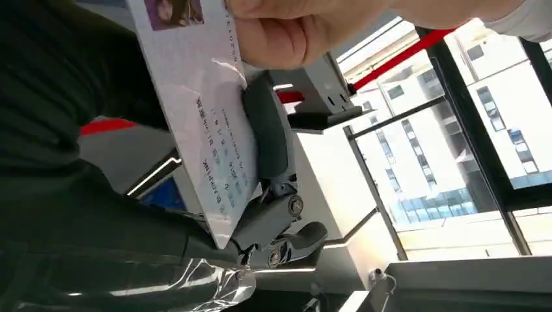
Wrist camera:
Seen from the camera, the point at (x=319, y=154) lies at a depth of three hundred fifty-two centimetres.
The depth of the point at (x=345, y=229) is three hundred thirty-four centimetres.
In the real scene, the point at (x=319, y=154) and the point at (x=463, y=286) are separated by two hundred nineteen centimetres, point to point.
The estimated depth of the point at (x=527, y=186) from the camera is two hundred eighty-six centimetres.
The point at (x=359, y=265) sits three hundred twenty-five centimetres from the camera.
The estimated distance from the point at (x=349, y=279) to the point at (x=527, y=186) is two hundred eleven centimetres.
